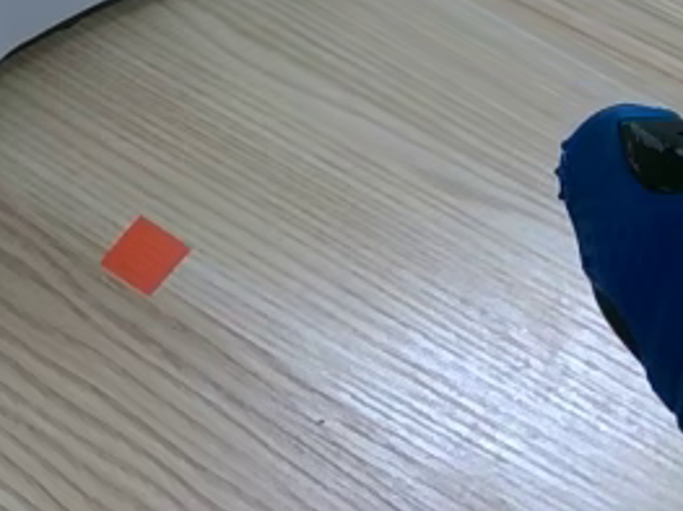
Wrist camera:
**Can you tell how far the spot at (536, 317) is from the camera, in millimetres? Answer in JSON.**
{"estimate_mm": 316}

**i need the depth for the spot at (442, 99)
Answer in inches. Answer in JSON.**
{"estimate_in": 13.5}

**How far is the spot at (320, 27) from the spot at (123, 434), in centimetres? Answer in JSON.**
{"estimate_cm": 15.3}

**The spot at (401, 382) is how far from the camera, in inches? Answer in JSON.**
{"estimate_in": 11.9}

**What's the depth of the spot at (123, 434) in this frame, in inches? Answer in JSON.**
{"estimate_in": 11.1}

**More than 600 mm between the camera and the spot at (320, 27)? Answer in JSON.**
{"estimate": false}

